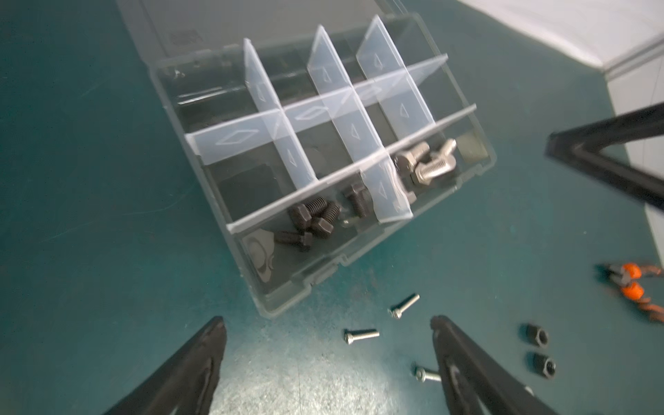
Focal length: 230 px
**Question:** Is the thin silver screw at pixel x=409, y=301 less than 10 cm from the gripper's fingertips? True or false?
**Answer:** false

